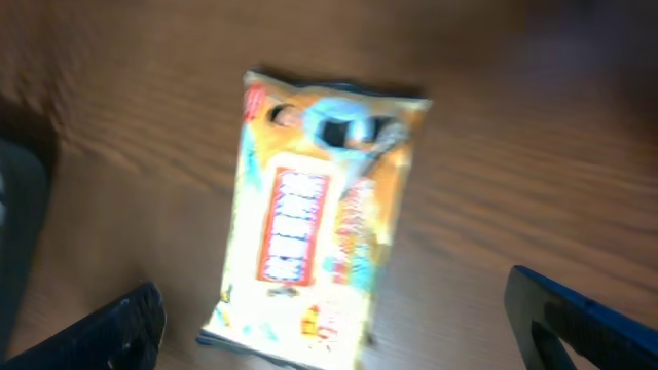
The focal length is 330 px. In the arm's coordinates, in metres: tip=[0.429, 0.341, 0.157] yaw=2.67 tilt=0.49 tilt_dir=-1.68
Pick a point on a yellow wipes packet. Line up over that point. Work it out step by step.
Yellow wipes packet: at (325, 160)
Where the gripper would land: (363, 240)
Gap right in the picture ≈ -0.024 m
Gap up in the picture ≈ 0.053 m
Picture right, in the arm's axes = (cos(yaw), sin(yaw)) = (cos(2.67), sin(2.67)) = (-0.891, 0.454)
Picture up, in the arm's axes = (-sin(yaw), cos(yaw)) = (-0.454, -0.891)
Move = gap right * picture right + gap up * picture up = -0.024 * (-0.891, 0.454) + 0.053 * (-0.454, -0.891) = (-0.003, -0.058) m
New position = tip + move = (0.429, 0.341) + (-0.003, -0.058) = (0.426, 0.283) m
Length of the move = sqrt((-0.003)^2 + (-0.058)^2) = 0.058 m
Lined up to begin with (within 0.02 m)? 0.058 >= 0.02, so no
